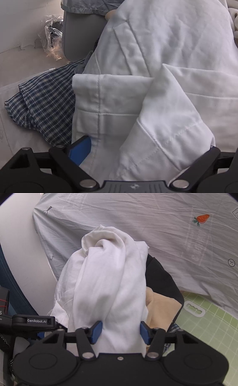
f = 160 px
How far away from the viewer does the checked shirt near (45, 104) sit in cm? Roughly is fine. Format: JSON
=> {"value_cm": 25}
Given 40 cm, is the spot at (47, 88) nearer the camera than that? Format: JSON
=> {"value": true}
Is the spot at (37, 40) nearer to the camera than the spot at (68, 118), or the other way round? Format: JSON
=> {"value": "spot at (68, 118)"}
